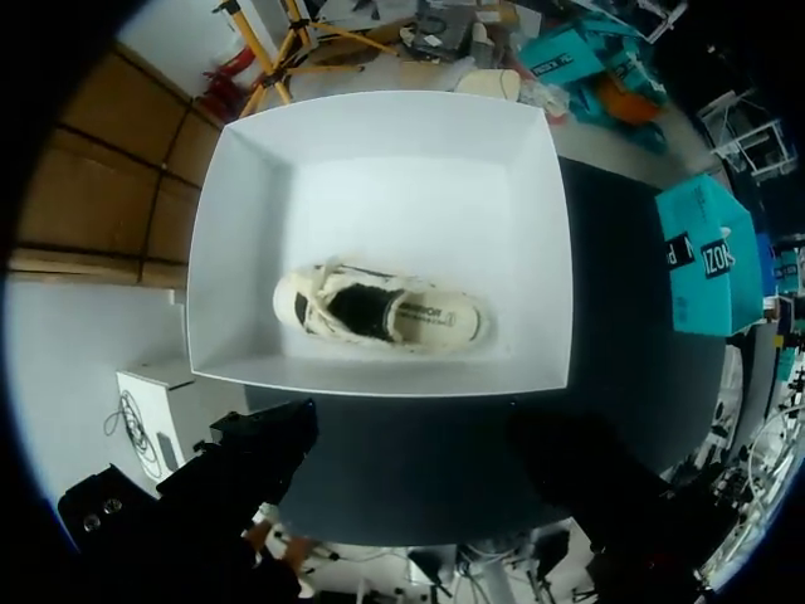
Would you mind estimating how wide the shoe near (x=354, y=305) is?
=> approx. 7.1 cm
What's nearer the camera in this picture, the white box near (x=432, y=185) or the shoe near (x=354, y=305)?
=> the shoe
